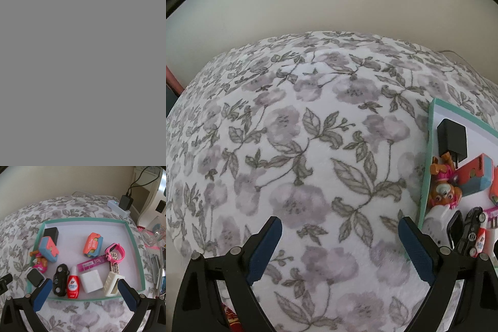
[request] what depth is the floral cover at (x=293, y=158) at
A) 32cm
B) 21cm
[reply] B
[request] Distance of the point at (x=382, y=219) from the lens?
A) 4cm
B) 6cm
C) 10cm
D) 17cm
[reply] D
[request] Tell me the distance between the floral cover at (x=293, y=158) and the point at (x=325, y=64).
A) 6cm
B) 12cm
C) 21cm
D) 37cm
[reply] C
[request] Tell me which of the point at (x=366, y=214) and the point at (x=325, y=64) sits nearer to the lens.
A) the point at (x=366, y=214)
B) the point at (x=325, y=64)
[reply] A
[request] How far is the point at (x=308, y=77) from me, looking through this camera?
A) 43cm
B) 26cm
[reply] B
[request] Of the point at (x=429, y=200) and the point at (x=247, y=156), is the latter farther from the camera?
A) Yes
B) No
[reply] A
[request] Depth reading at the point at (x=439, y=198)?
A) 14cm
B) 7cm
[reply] A
